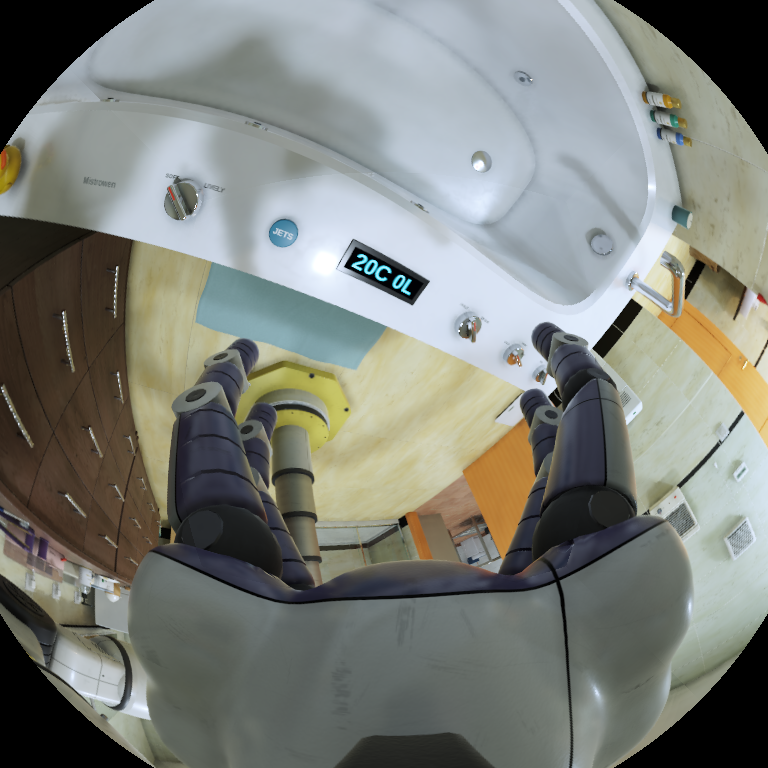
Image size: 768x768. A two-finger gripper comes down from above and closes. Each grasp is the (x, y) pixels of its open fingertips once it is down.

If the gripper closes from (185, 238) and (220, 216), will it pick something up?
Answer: No

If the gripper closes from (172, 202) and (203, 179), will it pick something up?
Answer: Yes

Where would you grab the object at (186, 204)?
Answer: [[181, 169], [192, 229]]

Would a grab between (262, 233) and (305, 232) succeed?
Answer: Yes

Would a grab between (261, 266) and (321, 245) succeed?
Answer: No

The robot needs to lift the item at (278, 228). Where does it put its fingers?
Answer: [[261, 226], [307, 239]]

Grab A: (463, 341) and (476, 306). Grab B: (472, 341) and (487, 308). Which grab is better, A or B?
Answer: A

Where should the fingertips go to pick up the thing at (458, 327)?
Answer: [[453, 337], [481, 311]]

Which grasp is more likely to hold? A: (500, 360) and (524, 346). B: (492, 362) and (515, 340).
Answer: A

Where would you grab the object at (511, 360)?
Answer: [[502, 364], [524, 343]]

